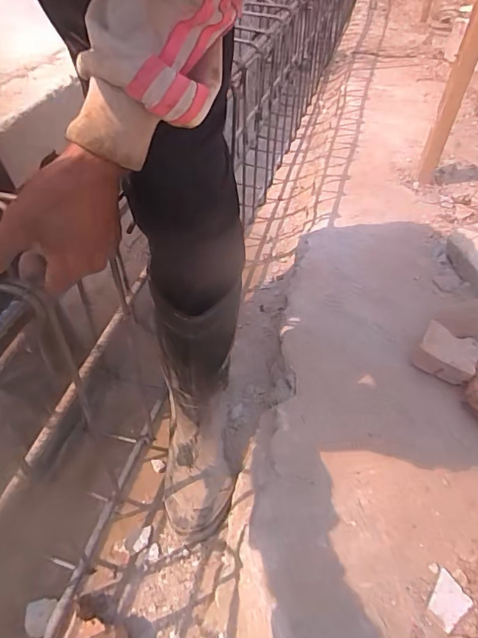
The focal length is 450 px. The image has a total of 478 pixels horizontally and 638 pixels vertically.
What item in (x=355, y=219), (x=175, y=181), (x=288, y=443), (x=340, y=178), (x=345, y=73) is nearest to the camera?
(x=175, y=181)

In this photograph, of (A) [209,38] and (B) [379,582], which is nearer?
(A) [209,38]

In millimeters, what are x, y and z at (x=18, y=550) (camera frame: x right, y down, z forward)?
(-306, 322, 651)

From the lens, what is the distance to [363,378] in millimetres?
750

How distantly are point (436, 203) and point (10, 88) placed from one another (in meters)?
1.029

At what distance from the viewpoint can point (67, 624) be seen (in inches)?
21.64

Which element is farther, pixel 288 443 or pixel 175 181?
pixel 288 443

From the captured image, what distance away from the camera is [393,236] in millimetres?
1060

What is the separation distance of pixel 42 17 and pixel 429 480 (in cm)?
101.0

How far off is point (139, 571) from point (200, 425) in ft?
0.697

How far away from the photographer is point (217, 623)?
53.4 centimetres

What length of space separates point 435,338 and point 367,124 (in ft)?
3.566

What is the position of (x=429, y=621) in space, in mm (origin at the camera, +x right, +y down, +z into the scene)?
(201, 318, 473)

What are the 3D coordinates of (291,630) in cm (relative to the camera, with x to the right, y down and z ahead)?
(5.4, 31.6, 46.3)

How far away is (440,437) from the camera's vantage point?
66.6 centimetres

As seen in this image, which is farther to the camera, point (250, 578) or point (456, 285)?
point (456, 285)

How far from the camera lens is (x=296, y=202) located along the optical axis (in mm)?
1271

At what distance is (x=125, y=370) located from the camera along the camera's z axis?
83.1 cm

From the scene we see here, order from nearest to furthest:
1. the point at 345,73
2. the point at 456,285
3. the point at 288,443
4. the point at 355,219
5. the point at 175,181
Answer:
the point at 175,181 < the point at 288,443 < the point at 456,285 < the point at 355,219 < the point at 345,73

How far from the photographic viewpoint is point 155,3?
1.014 feet

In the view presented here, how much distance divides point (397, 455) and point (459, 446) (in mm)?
97

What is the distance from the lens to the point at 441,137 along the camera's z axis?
116.6cm

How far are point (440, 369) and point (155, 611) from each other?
549 mm
